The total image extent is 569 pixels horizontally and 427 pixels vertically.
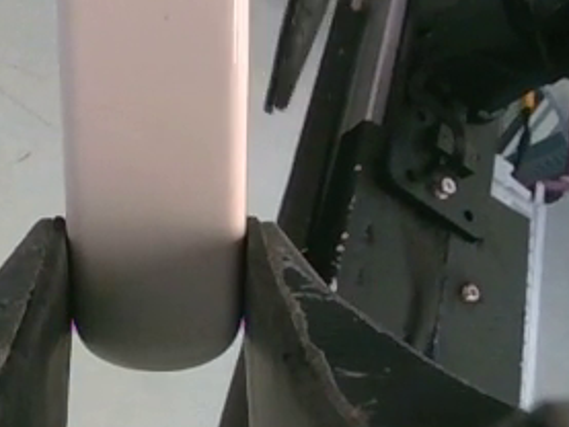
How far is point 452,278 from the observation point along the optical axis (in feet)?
1.49

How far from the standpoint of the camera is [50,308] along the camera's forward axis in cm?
10.0

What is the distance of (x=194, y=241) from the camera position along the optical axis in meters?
0.13

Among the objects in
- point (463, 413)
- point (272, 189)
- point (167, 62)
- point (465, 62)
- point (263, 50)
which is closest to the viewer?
point (463, 413)

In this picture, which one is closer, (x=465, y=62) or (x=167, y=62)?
(x=167, y=62)

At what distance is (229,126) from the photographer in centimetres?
12.8

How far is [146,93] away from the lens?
123 millimetres

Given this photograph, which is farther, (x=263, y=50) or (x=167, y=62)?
(x=263, y=50)

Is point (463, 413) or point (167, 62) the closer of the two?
point (463, 413)

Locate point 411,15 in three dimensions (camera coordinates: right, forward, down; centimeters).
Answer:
(7.1, 50.5, -11.3)

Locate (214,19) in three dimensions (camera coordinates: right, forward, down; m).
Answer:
(-0.010, 0.122, -0.027)

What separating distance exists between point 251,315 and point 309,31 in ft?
0.32

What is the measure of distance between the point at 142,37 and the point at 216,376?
25.2 cm

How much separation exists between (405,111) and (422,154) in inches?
0.96

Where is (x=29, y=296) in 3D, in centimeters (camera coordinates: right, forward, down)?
(-3.0, 10.3, 1.0)

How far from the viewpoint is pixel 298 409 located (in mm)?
74

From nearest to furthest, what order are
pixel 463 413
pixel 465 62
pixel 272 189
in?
pixel 463 413, pixel 272 189, pixel 465 62

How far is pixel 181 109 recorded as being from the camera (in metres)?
0.12

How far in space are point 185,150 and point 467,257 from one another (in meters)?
0.36

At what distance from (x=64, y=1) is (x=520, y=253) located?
40.9 centimetres

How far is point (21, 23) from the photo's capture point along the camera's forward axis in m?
0.35

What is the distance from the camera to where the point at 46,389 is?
3.41 inches

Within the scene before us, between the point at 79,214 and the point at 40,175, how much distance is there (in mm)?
218
